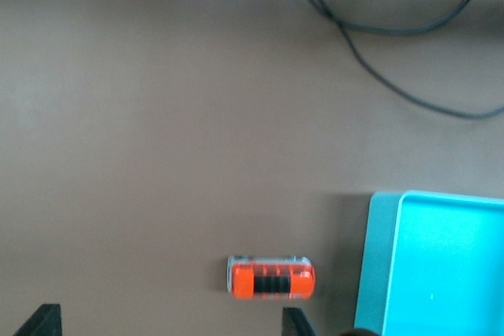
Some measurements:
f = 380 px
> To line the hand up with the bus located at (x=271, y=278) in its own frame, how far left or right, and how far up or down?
Right by 11.3 centimeters, then down by 11.9 centimeters.
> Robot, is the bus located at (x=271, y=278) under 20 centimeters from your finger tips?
No.
